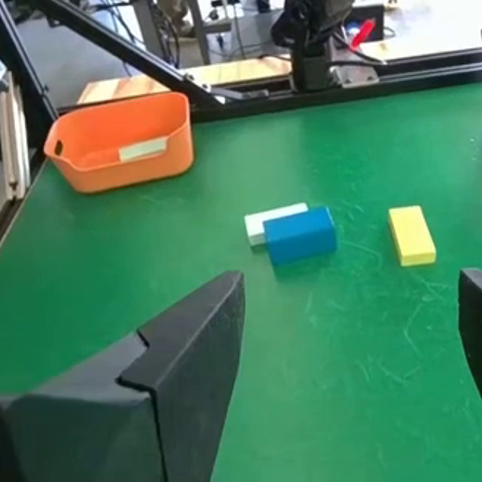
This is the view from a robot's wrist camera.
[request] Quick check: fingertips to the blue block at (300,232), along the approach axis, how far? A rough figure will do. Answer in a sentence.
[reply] Moving straight along its axis, the tool tip reaches the level of the blue block at (300,232) after 28 centimetres.
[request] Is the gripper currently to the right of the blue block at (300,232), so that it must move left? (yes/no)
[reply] Yes
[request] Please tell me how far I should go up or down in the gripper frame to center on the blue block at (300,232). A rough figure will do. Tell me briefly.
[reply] You'd move 10 centimetres down.
